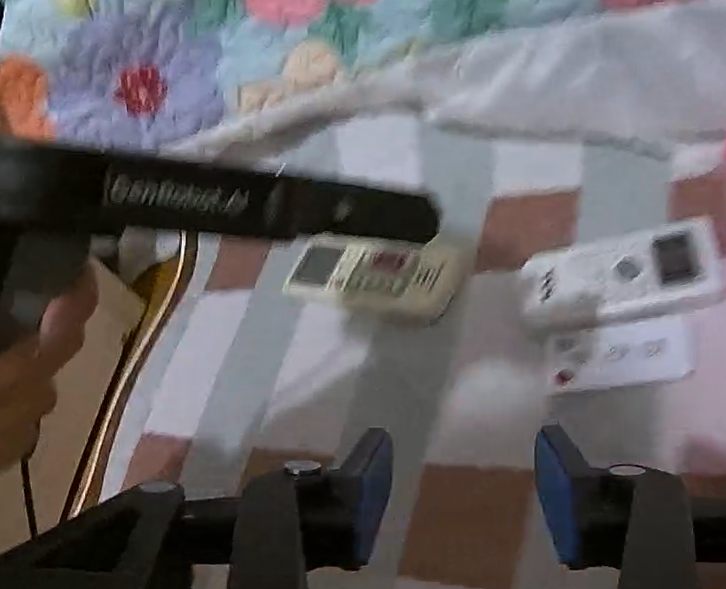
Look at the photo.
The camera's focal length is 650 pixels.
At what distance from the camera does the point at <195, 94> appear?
529 millimetres

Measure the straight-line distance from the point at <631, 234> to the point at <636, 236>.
4 millimetres

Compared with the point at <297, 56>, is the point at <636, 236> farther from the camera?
No

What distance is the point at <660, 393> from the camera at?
334 millimetres

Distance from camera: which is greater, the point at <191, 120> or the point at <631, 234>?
The point at <191, 120>

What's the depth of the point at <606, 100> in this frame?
414 millimetres

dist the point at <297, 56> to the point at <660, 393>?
365 millimetres

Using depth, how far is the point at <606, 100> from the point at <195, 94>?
329 millimetres

